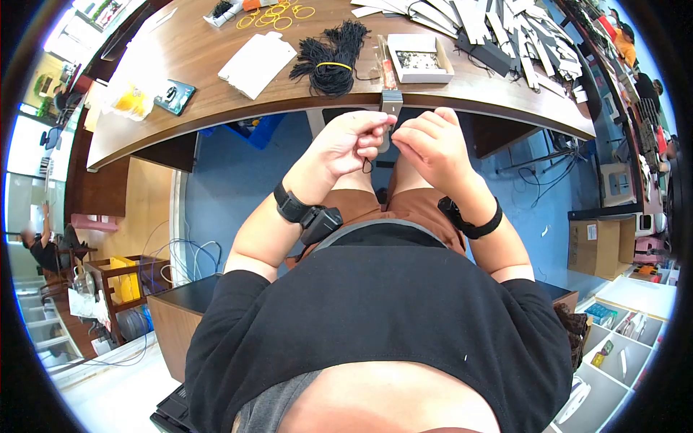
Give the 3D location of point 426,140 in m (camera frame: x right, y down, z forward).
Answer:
(0.093, -0.079, 0.236)

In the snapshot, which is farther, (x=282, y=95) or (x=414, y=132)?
(x=282, y=95)

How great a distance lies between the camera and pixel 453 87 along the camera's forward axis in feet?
1.086

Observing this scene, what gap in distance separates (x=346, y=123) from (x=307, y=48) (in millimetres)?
216

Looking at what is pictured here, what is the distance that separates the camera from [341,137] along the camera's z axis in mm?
273

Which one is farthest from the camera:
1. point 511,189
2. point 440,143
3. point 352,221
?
point 511,189

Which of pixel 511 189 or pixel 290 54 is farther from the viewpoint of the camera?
pixel 511 189

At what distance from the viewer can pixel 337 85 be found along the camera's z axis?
32.5 centimetres

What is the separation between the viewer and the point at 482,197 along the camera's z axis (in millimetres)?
267

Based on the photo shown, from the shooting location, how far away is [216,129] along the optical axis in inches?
39.92

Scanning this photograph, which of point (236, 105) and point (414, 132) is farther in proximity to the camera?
point (236, 105)

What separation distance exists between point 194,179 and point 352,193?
3.763 feet

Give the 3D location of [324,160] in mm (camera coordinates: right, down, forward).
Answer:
(-28, -64, 282)

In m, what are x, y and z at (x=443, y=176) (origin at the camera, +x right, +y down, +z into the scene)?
(0.116, -0.040, 0.246)

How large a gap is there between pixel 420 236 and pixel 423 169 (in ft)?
0.648

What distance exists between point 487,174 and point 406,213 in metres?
0.955

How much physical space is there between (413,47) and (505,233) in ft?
1.187

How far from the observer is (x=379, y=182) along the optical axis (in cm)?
106.2

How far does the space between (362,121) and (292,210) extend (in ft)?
0.505

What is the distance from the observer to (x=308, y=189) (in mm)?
299

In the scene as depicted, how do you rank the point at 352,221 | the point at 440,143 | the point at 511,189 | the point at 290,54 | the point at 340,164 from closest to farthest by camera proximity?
the point at 440,143 → the point at 340,164 → the point at 290,54 → the point at 352,221 → the point at 511,189

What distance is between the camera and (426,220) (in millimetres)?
467

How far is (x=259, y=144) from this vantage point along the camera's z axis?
1.066 metres
